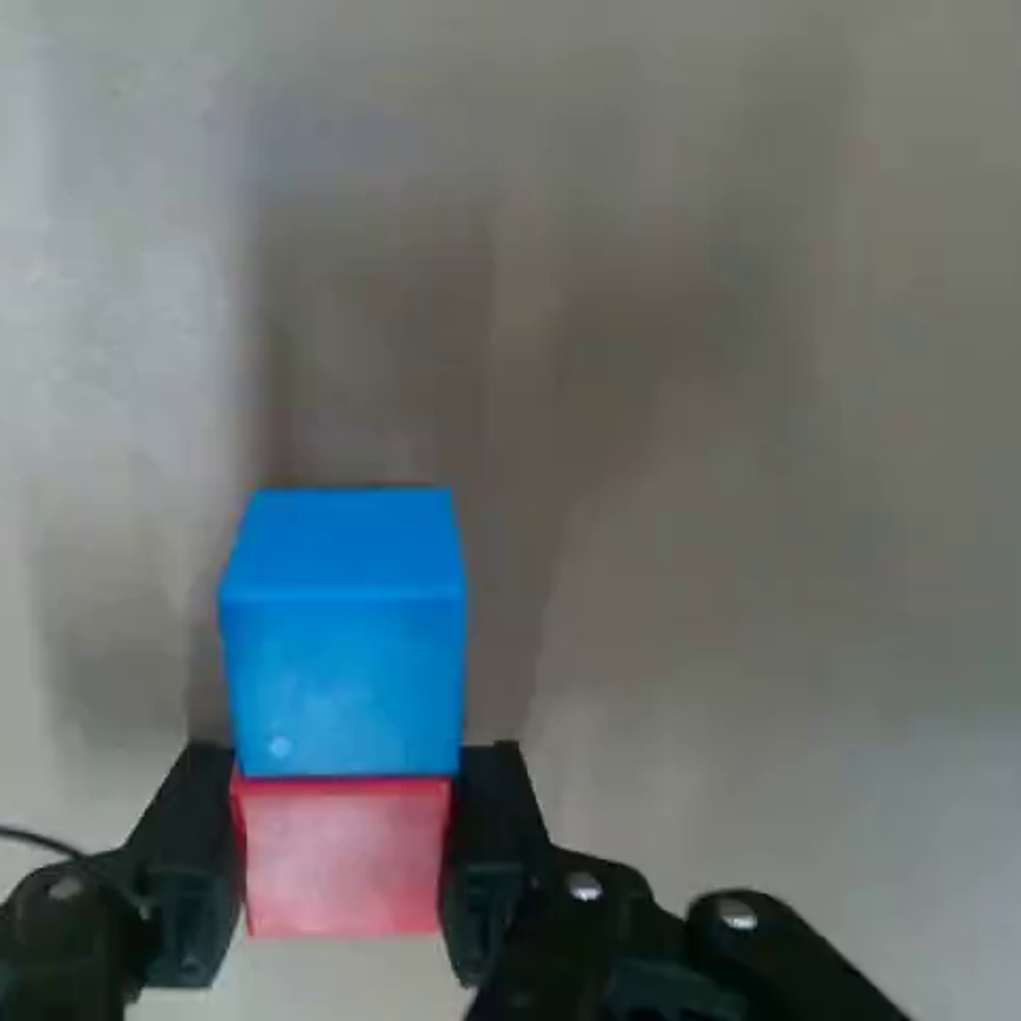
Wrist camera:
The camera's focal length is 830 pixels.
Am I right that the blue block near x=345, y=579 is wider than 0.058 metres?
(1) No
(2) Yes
1
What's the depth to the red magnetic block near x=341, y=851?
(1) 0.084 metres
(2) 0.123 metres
2
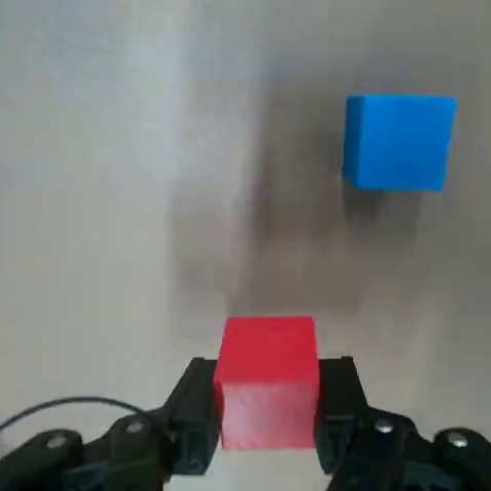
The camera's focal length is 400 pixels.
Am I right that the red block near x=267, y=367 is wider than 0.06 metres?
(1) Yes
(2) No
2
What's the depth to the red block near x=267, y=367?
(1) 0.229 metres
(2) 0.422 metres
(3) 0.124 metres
3
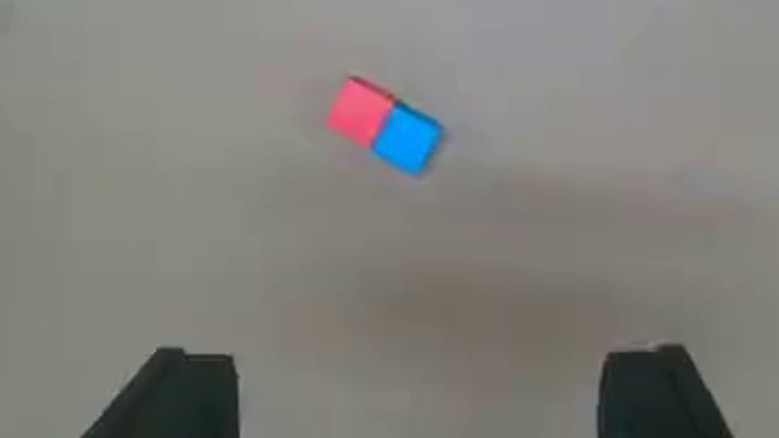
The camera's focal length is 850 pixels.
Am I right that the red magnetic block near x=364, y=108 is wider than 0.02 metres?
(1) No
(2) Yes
2
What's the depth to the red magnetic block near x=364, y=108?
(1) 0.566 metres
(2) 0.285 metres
1
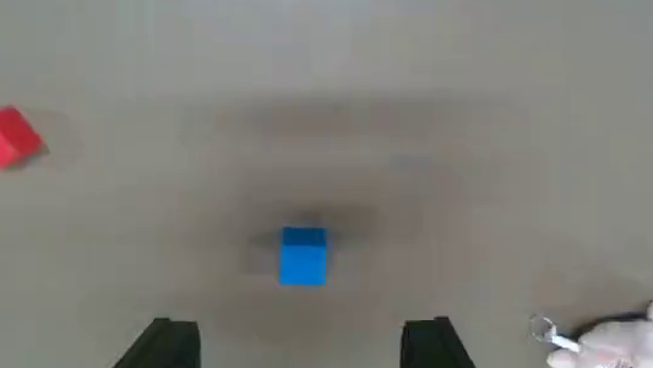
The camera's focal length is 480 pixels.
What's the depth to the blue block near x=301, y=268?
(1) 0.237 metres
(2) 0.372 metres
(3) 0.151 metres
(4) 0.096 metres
2
